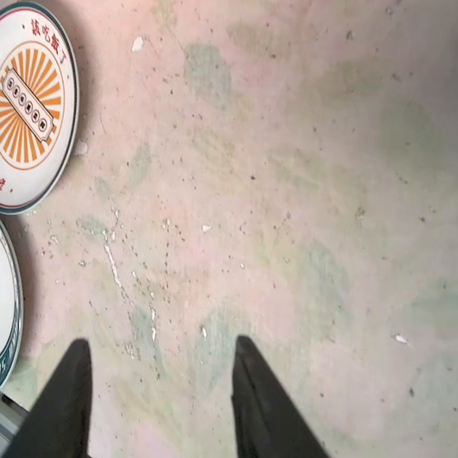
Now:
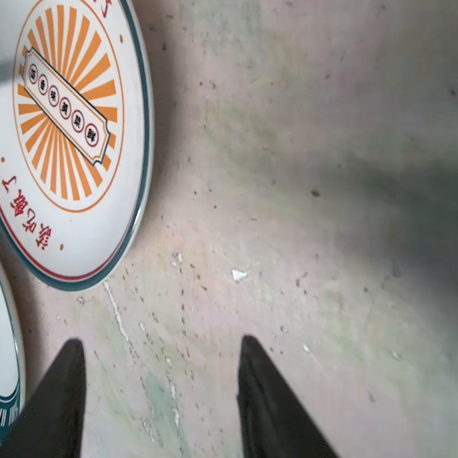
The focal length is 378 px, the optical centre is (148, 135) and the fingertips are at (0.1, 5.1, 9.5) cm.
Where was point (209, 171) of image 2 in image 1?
[193, 166]
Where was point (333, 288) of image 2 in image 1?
[258, 228]
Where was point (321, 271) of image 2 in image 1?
[253, 219]
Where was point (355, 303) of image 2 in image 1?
[269, 236]
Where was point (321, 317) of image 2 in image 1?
[251, 246]
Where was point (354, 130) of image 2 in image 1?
[274, 145]
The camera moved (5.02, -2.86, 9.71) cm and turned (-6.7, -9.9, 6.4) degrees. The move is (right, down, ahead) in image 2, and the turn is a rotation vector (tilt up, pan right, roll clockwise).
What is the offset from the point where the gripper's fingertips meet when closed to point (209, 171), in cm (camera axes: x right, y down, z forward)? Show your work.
In image 1: (193, 166)
Lens distortion: small
With the camera's turn undone = (193, 166) rotated by (6.7, 9.9, -6.4) degrees = (262, 113)
Parallax in y = 113 − 171 = -58 px
Pixels from centre = 113 − 135 = -22 px
Depth = (focal length × move down − pixels from centre × move ahead) / parallax = (378 × (-2.86) − (-22) × 9.71) / (-58) = (-1081.08 − (-213.62)) / (-58) = -867.46 / (-58) = 15.0 cm
Right of the camera = (x − centre x) × depth / focal length = (209 − 148) × 15.0 / 378 = 2.4 cm
Down from the camera = (y − centre y) × depth / focal length = (171 − 135) × 15.0 / 378 = 1.4 cm
Offset = (right, down, depth) − fingertips = (2.4, 1.4, 15.0) − (0.1, 5.1, 9.5) = (2.3, -3.7, 5.5) cm
Between the fingers? no
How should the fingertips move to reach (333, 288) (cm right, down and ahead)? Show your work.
In image 1: (258, 228)
Lens distortion: small
With the camera's turn undone = (258, 228) rotated by (6.7, 9.9, -6.4) degrees = (338, 170)
Parallax in y = 170 − 288 = -118 px
Pixels from centre = 170 − 135 = 35 px
Depth = (focal length × move down − pixels from centre × move ahead) / parallax = (378 × (-2.86) − 35 × 9.71) / (-118) = (-1081.08 − 339.85) / (-118) = -1420.93 / (-118) = 12.0 cm
Right of the camera ≈ 5.9 cm
Down from the camera ≈ 4.5 cm
Offset = (right, down, depth) − fingertips = (5.9, 4.5, 12.0) − (0.1, 5.1, 9.5) = (5.8, -0.6, 2.5) cm
Between the fingers? no
